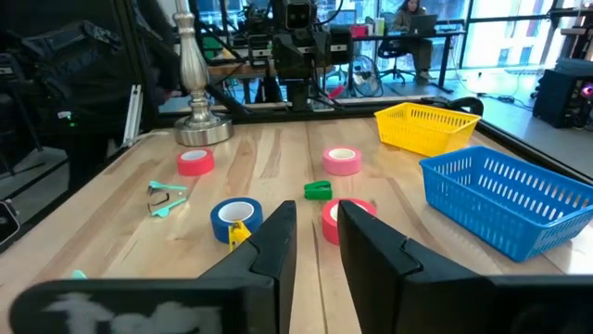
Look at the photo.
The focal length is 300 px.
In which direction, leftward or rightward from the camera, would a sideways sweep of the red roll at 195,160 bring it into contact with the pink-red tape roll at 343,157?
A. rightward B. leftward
A
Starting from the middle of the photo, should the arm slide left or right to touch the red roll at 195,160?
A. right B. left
B
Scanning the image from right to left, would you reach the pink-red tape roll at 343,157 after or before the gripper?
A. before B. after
A
